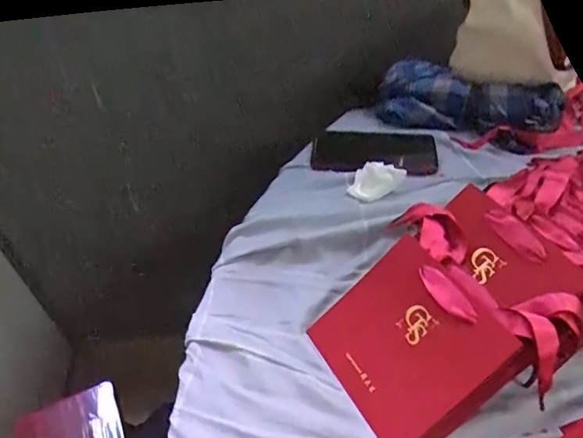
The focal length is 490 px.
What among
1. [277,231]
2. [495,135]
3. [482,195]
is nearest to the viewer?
[482,195]

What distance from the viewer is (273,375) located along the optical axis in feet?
1.481

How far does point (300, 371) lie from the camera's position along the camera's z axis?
0.451 m

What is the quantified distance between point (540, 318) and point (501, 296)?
0.181 feet

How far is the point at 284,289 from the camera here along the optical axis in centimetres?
51.3

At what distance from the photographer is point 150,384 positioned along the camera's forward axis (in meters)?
0.843

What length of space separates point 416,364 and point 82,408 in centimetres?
57.7

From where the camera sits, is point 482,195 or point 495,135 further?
point 495,135

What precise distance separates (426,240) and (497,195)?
8.5 cm

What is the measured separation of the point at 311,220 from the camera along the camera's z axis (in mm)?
577

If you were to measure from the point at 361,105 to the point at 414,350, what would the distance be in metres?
0.415

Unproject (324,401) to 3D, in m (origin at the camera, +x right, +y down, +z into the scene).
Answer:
(0.029, 0.160, 0.433)

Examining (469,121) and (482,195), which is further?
(469,121)

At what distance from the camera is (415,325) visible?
1.411ft

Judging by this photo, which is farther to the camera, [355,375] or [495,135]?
[495,135]

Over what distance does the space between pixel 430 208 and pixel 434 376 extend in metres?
0.163

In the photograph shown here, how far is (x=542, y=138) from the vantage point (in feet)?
2.131

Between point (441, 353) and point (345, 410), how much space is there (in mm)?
96

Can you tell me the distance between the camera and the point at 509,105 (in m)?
0.652

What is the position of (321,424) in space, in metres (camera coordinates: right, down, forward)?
(0.026, 0.175, 0.420)

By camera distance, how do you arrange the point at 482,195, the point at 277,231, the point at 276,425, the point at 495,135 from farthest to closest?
1. the point at 495,135
2. the point at 277,231
3. the point at 482,195
4. the point at 276,425

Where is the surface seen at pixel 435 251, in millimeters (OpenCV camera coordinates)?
(133, 30, 454)

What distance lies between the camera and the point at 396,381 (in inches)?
16.69
